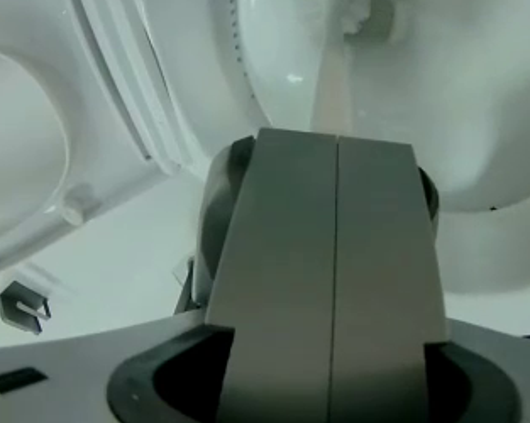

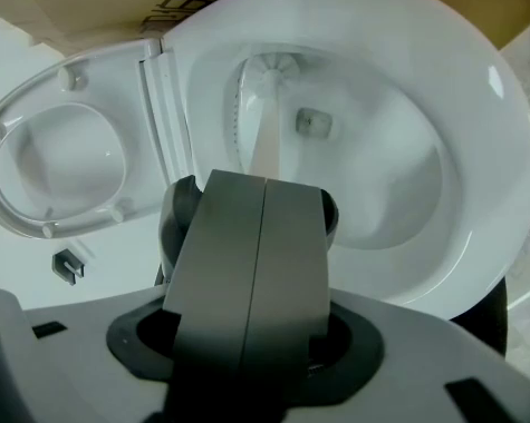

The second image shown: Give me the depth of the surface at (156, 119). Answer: Roughly 11.0 inches.
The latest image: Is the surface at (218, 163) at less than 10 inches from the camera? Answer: No
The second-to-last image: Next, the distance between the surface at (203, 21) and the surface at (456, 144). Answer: Close to 12.6 inches.
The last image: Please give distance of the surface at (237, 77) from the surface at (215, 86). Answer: Roughly 1.9 inches in a straight line.
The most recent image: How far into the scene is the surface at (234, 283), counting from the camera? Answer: Somewhere near 2.7 inches.
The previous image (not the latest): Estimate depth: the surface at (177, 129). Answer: Estimated at 13.2 inches.
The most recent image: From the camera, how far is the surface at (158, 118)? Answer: Roughly 10.7 inches from the viewpoint.
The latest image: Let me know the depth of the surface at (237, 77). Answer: Approximately 10.1 inches.
